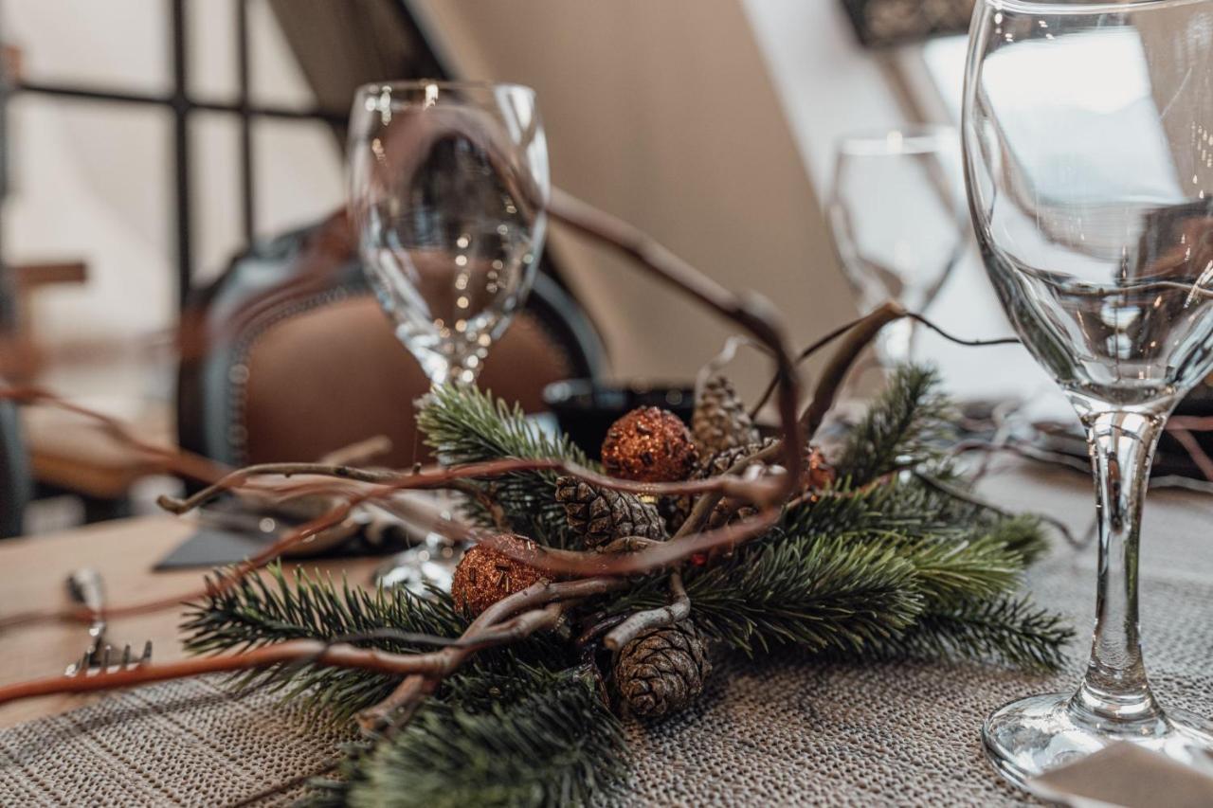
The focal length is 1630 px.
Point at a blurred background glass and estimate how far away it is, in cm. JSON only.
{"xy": [899, 221], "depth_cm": 99.8}
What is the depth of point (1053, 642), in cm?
58.2
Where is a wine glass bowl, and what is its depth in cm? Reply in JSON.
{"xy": [446, 234], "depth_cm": 68.7}
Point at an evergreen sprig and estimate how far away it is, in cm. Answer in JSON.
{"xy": [741, 599], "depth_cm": 55.9}
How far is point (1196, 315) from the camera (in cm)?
48.8
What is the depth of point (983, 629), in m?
0.589
